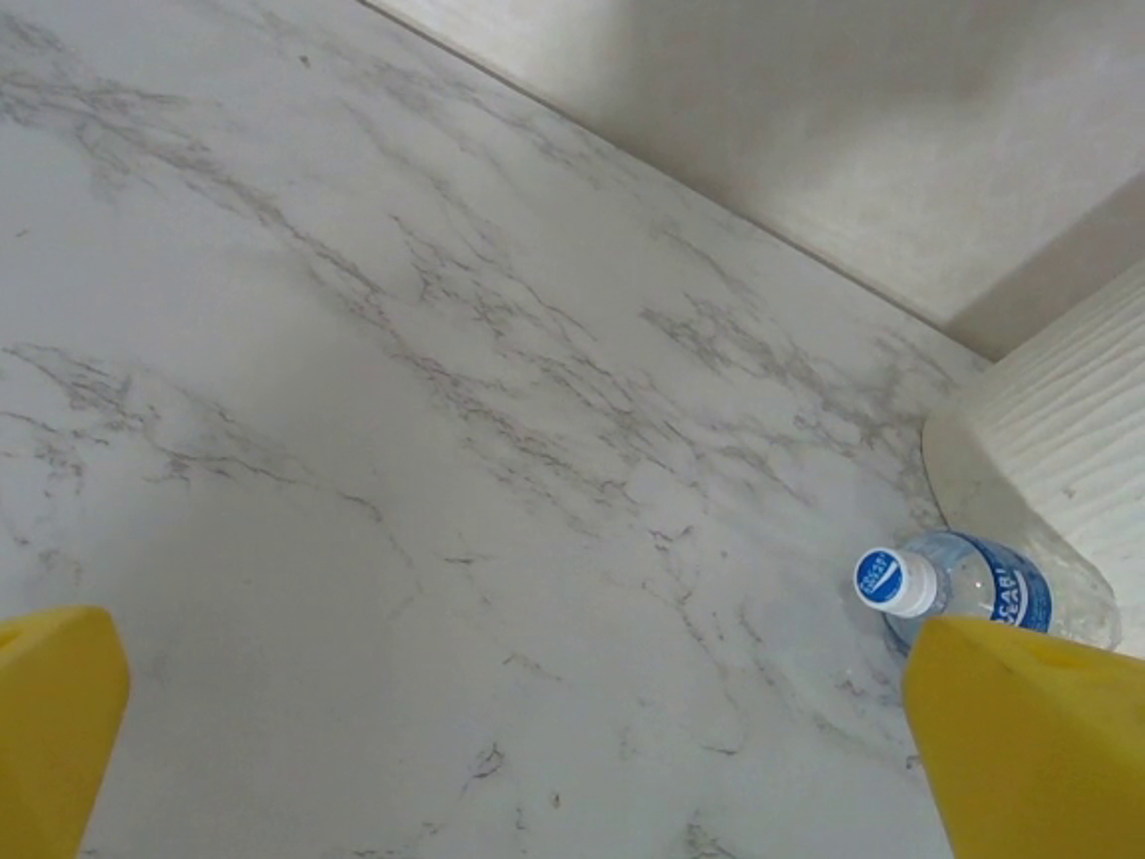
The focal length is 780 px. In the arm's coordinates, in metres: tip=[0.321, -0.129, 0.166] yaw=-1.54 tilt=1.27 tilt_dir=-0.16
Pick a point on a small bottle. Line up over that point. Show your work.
Small bottle: at (979, 585)
Spot straight below the gripper: (200, 857)
Gap right in the image ≈ 0.310 m
Gap up in the image ≈ 0.137 m
Image right, in the arm's axes = (cos(yaw), sin(yaw)) = (cos(-1.54), sin(-1.54)) = (0.031, -1.000)
Image up, in the arm's axes = (-sin(yaw), cos(yaw)) = (1.000, 0.031)
Move = gap right × image right + gap up × image up = 0.310 × (0.031, -1.000) + 0.137 × (1.000, 0.031) = (0.147, -0.306) m
Target = tip + move = (0.321, -0.129) + (0.147, -0.306) = (0.468, -0.435) m
Distance to move = √(0.147² + (-0.306)²) = 0.339 m
Already lined up (within 0.02 m)? 0.339 ≥ 0.02, so no
